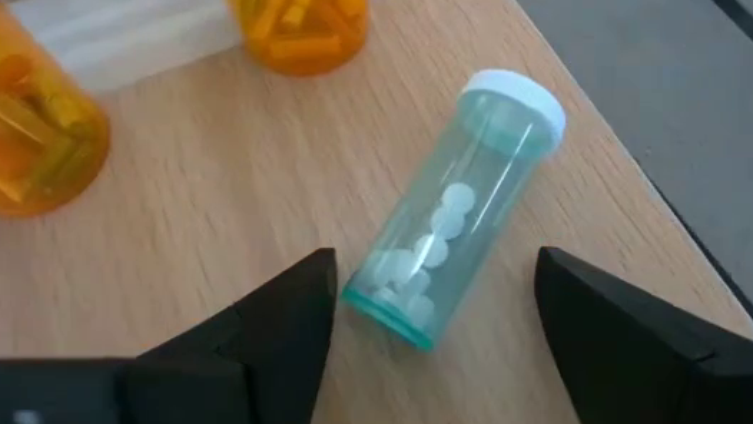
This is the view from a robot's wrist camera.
Q1. need to line up on the teal bottle at x=453, y=228, how much each way
Report lengths in cm.
A1. 0.3 to the right and 0.9 up

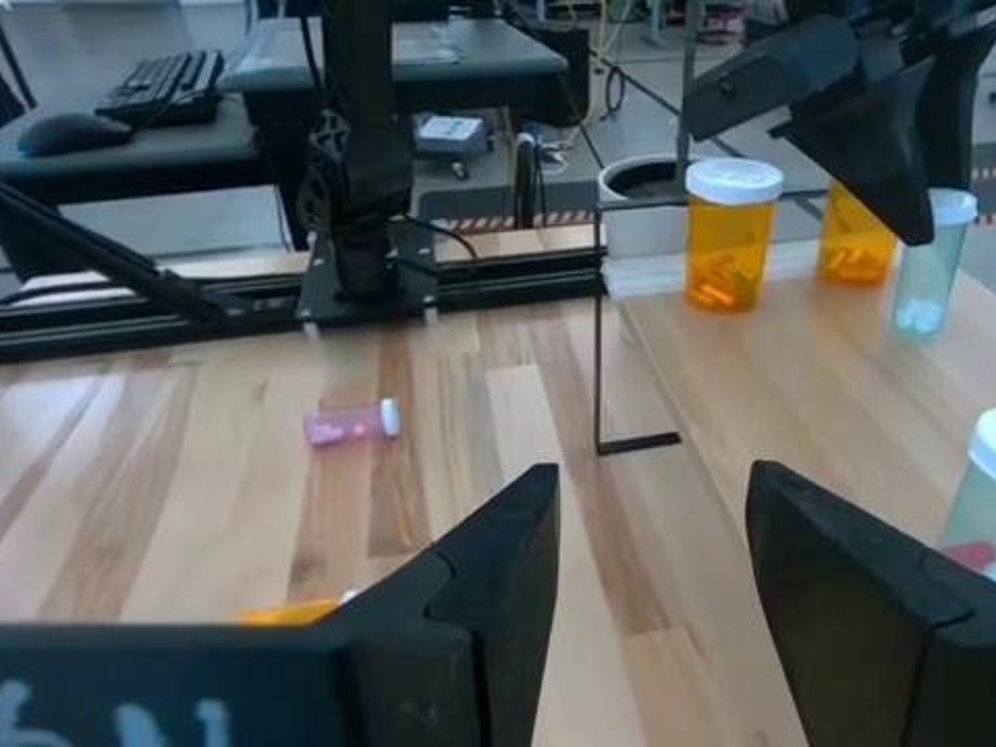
Q2. need to line up on the orange bottle at x=735, y=235, how much each way
Report lengths in cm.
A2. 5.7 to the right and 0.6 up

